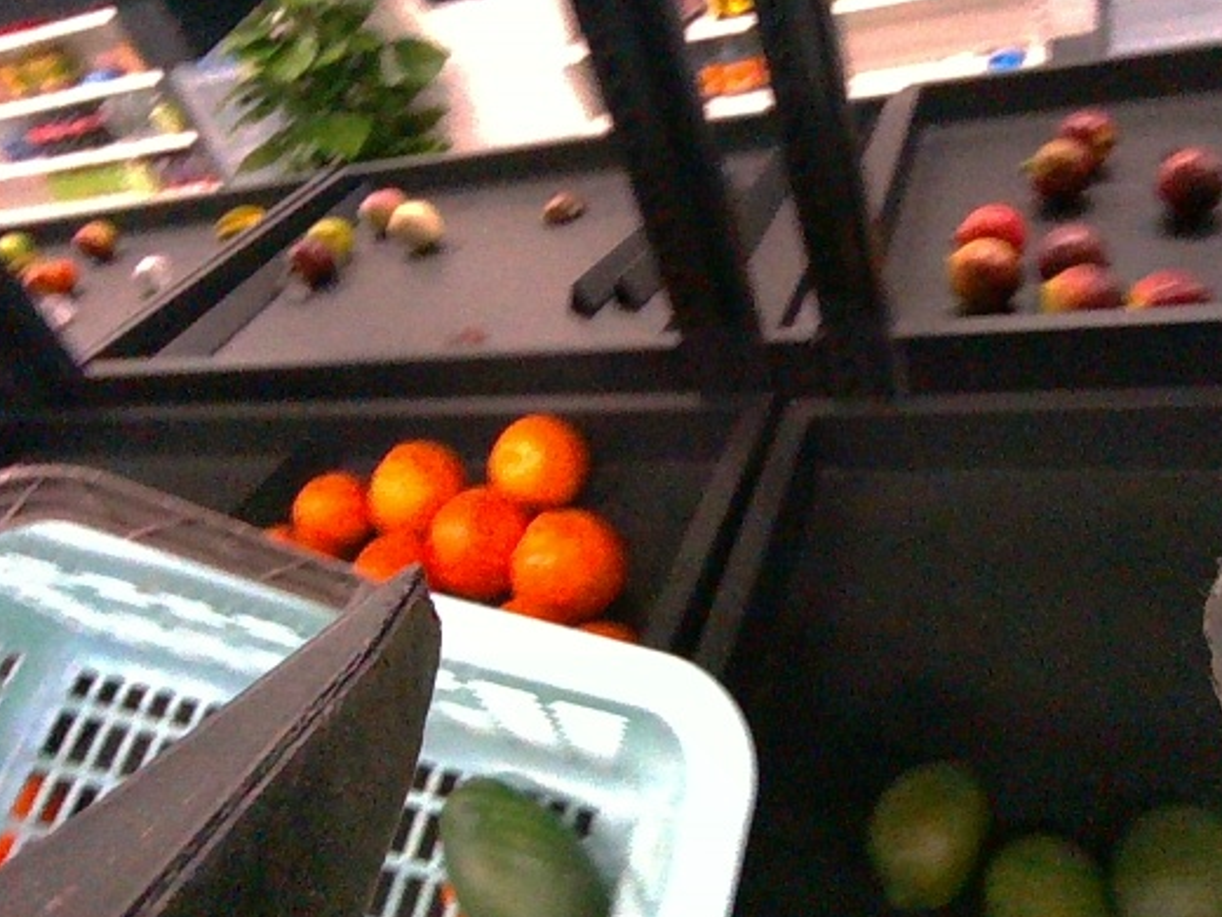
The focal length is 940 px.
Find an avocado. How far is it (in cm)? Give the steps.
Position in the image: (515, 861)
Endpoints: (445, 854), (588, 854)
Apparent span = 588 − 445 = 143 px
Physical span ≈ 5.4 cm
Distance = focal length × physical span / apparent span = 940 × 5.4 / 143 = 35.5 cm
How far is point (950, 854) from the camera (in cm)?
52.3
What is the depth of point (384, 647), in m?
0.084
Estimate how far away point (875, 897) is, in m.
0.543
